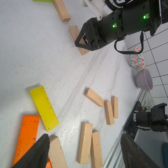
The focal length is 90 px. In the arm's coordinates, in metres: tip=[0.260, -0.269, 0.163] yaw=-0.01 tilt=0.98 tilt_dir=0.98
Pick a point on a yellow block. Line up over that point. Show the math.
Yellow block: at (44, 108)
Going straight down, the gripper lands at: (40, 126)
Error right in the picture ≈ -0.001 m
Error up in the picture ≈ 0.034 m
Picture right, in the arm's axes = (cos(yaw), sin(yaw)) = (cos(-0.01), sin(-0.01)) = (1.000, -0.010)
Picture up, in the arm's axes = (-sin(yaw), cos(yaw)) = (0.010, 1.000)
Move = error right * picture right + error up * picture up = -0.001 * (1.000, -0.010) + 0.034 * (0.010, 1.000) = (-0.001, 0.034) m
Target = tip + move = (0.260, -0.269) + (-0.001, 0.034) = (0.259, -0.235) m
Length of the move = sqrt((-0.001)^2 + 0.034^2) = 0.034 m
Lined up already (within 0.02 m)? 0.034 >= 0.02, so no
